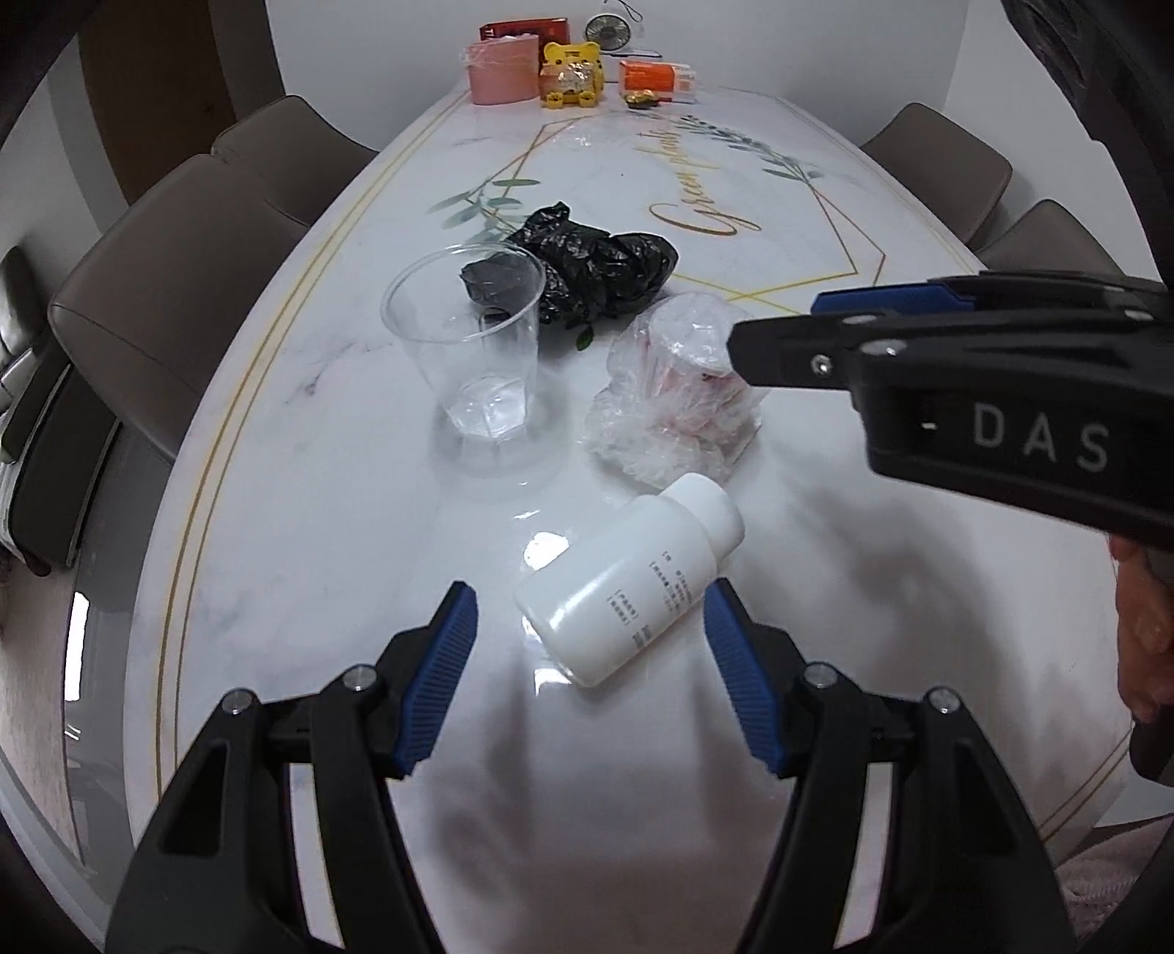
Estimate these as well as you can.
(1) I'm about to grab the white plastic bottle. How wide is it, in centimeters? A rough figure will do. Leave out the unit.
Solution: 4
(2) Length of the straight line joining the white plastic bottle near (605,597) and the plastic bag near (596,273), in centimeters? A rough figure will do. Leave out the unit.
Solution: 17
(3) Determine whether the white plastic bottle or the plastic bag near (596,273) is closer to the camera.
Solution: white plastic bottle
